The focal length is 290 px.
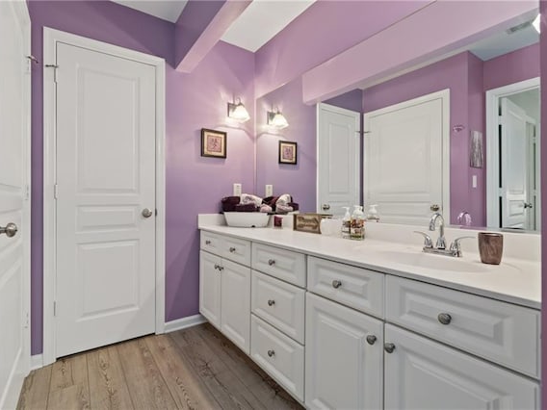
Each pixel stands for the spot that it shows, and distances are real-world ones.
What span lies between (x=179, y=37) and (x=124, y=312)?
2069 millimetres

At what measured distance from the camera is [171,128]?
222cm

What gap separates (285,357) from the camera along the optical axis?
140 cm

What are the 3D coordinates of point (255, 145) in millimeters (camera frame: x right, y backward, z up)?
(-169, -2661, 546)

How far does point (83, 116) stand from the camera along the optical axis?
6.08ft

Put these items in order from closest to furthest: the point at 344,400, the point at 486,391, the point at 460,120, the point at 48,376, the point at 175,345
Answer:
the point at 486,391 < the point at 344,400 < the point at 460,120 < the point at 48,376 < the point at 175,345

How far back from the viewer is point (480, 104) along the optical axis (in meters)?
1.30

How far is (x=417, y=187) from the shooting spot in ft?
4.91

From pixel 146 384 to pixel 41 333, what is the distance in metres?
0.77

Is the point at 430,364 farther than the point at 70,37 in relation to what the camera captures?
No

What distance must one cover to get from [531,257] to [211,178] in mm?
2014

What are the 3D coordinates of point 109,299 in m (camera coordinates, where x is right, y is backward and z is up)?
(-1.14, -1.96, -0.66)

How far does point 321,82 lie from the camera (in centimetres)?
201

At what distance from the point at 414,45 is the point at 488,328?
1.34 m

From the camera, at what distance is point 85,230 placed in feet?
6.15

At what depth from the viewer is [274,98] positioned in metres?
2.47

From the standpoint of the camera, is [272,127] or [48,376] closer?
[48,376]

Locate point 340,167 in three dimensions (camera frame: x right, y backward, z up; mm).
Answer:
(426, -1883, 239)

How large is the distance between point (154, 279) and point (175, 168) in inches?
33.9

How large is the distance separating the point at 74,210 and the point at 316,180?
1.63m

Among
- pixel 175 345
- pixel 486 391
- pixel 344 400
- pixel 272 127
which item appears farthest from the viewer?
pixel 272 127

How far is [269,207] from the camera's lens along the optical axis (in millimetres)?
2380

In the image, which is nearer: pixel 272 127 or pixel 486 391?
pixel 486 391
